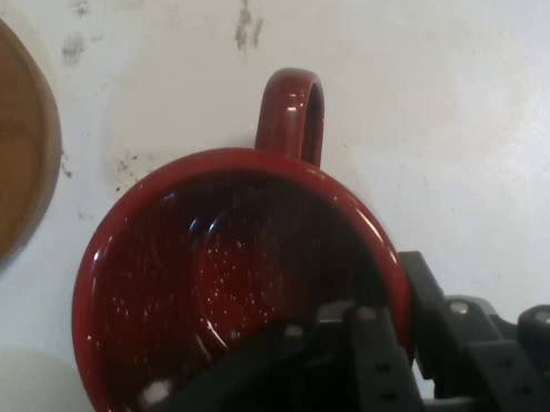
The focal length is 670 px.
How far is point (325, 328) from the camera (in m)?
0.142
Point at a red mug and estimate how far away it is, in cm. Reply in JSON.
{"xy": [230, 241], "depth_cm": 23.2}
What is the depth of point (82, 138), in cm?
30.5
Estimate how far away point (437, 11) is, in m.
0.296
